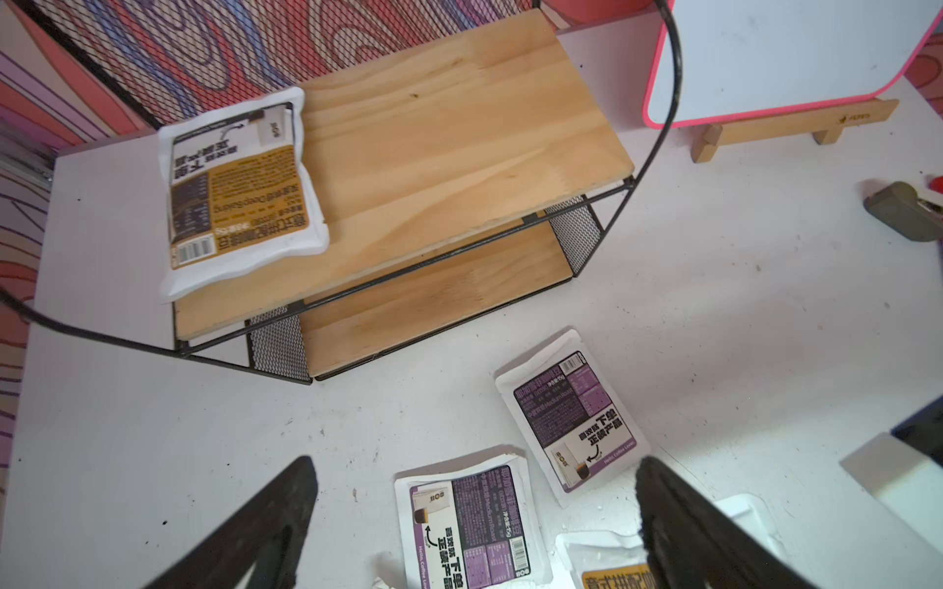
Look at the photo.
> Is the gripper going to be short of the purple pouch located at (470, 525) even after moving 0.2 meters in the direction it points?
nope
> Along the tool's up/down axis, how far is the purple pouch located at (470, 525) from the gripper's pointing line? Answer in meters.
0.210 down
